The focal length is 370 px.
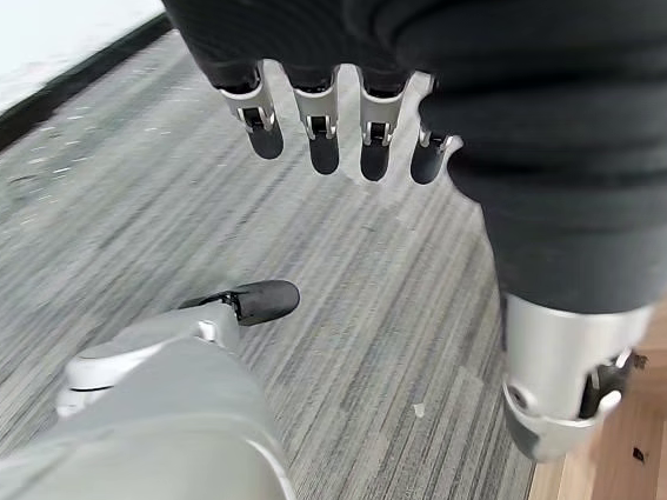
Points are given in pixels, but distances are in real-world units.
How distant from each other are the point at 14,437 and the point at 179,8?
1.946 ft

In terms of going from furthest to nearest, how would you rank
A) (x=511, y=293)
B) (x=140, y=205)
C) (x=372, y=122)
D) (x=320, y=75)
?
(x=140, y=205) → (x=372, y=122) → (x=320, y=75) → (x=511, y=293)

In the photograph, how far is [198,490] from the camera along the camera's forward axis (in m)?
0.148

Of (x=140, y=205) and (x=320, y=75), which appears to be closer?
(x=320, y=75)

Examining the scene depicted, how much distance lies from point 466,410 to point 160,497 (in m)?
0.732

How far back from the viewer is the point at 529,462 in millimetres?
769

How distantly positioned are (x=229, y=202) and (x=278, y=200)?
0.296 ft

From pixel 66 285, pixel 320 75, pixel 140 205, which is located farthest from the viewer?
pixel 140 205

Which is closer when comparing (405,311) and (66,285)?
(66,285)

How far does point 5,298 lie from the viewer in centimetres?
49.1

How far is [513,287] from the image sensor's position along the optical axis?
60 mm

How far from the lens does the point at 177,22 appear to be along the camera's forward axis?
8.0cm

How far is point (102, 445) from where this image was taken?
158 mm

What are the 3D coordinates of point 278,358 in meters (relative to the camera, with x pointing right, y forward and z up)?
(-0.092, 0.617, -0.182)

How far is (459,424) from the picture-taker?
72.3 cm

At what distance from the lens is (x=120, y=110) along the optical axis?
625mm

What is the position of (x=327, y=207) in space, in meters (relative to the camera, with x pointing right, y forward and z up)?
(-0.010, 0.751, 0.086)

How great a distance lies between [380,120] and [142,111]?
613mm

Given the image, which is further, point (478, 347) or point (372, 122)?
point (478, 347)

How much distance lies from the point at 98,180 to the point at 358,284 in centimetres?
46.3

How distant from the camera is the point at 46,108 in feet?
1.883

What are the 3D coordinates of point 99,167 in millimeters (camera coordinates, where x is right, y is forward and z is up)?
(-354, 583, 125)

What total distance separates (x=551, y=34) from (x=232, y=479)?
7.46 inches
